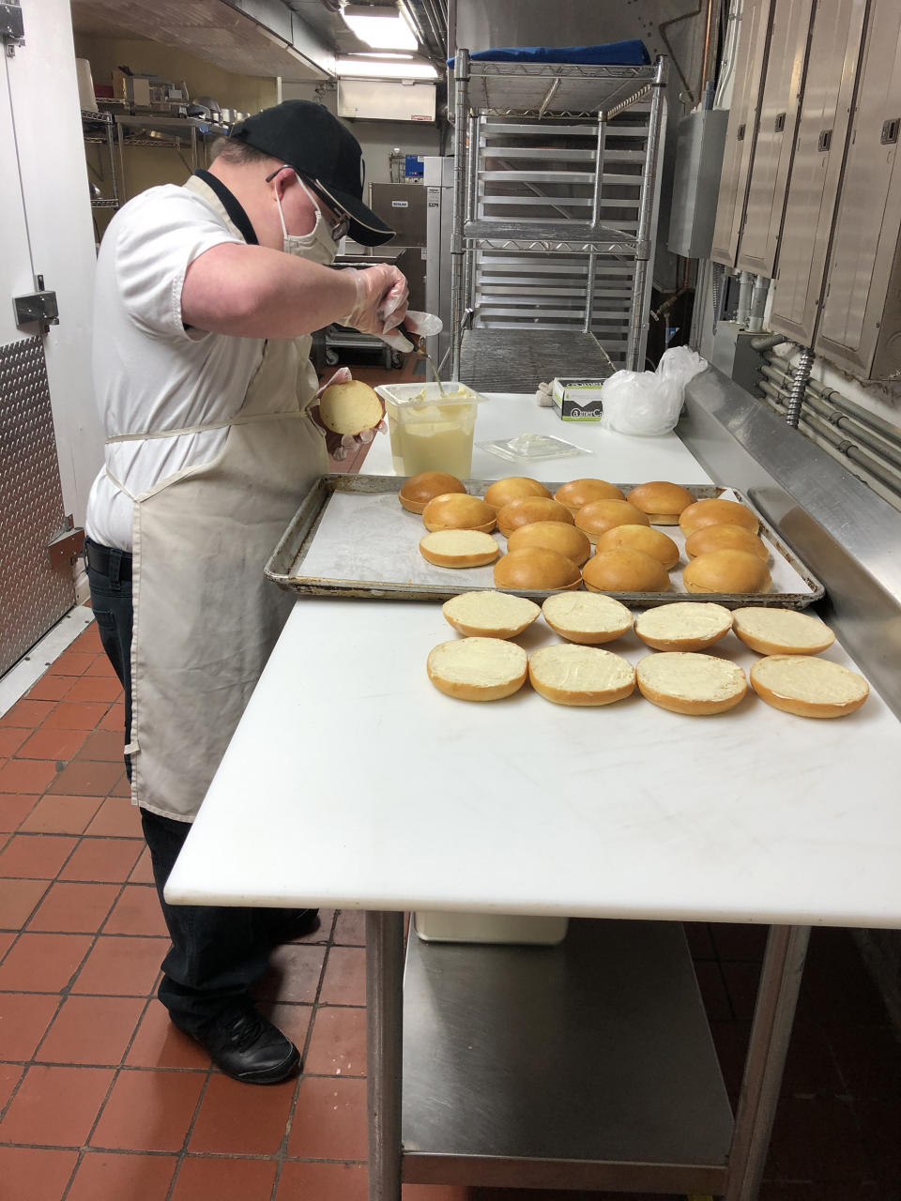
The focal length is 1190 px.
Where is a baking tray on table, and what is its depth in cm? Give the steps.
Position in the image: (390, 556)
Opposite edges: (280, 541), (818, 580)
Apparent size = sqrt((818 - 280)^2 + (580 - 541)^2) = 539 px
Real size: about 71.8 cm
Depth = focal length * real size / apparent size = 1190 * 71.8 / 539 = 158.5 cm
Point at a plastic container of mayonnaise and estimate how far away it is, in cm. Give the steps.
Position in the image: (430, 427)
Opposite edges: (400, 385), (467, 477)
Apparent size = sqrt((467 - 400)^2 + (477 - 385)^2) = 114 px
Real size: about 18.4 cm
Depth = focal length * real size / apparent size = 1190 * 18.4 / 114 = 192.1 cm
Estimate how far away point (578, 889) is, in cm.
106.9
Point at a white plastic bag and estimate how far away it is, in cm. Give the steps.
Position in the image: (650, 394)
Opposite edges: (605, 428), (700, 357)
Apparent size = sqrt((700 - 605)^2 + (428 - 357)^2) = 119 px
Real size: about 22.4 cm
Depth = focal length * real size / apparent size = 1190 * 22.4 / 119 = 224.0 cm
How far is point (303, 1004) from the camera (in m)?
1.85
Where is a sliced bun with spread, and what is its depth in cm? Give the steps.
Position in the image: (807, 686)
Opposite edges: (751, 676), (867, 695)
Apparent size = sqrt((867 - 751)^2 + (695 - 676)^2) = 118 px
Real size: about 12.9 cm
Depth = focal length * real size / apparent size = 1190 * 12.9 / 118 = 130.1 cm
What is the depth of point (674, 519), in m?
1.72
